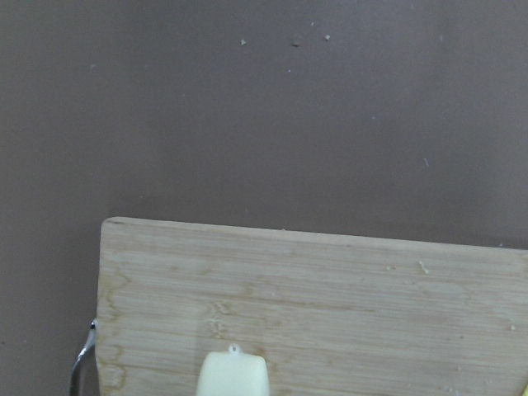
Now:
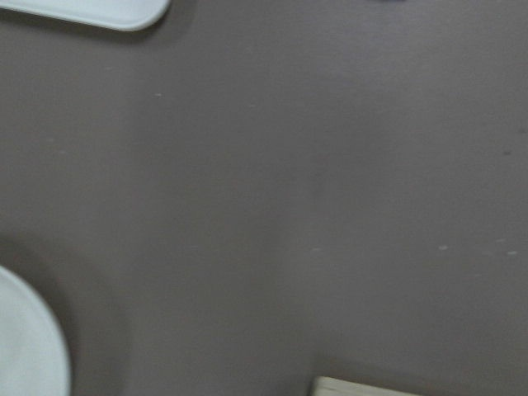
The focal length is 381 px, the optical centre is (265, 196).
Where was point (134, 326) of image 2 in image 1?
out of view
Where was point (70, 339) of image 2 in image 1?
out of view
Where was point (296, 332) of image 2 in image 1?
[81, 169]
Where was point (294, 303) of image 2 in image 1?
[74, 134]
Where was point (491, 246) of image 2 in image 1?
[300, 30]
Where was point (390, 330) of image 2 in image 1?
[191, 152]
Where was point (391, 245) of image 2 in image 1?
[180, 46]
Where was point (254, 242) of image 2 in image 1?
[20, 66]
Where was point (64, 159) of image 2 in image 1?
out of view
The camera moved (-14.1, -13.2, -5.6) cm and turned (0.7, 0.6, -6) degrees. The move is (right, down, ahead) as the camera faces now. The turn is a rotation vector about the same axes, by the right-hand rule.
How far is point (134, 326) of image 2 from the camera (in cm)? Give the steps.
Same point in image 1: out of view, so can't triangulate
Depth ≈ 30.5 cm
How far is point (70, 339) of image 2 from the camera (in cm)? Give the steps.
Same point in image 1: out of view, so can't triangulate
Depth ≈ 30.8 cm
